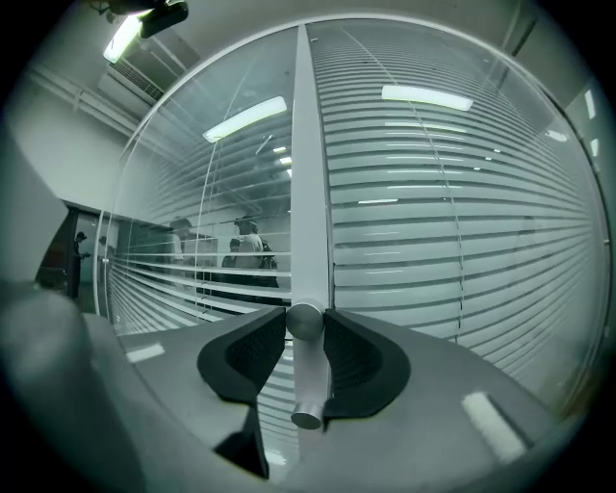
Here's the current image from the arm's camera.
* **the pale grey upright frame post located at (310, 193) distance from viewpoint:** 12.1 cm
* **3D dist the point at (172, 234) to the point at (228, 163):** 17.4 cm
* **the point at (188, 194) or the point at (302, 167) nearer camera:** the point at (302, 167)
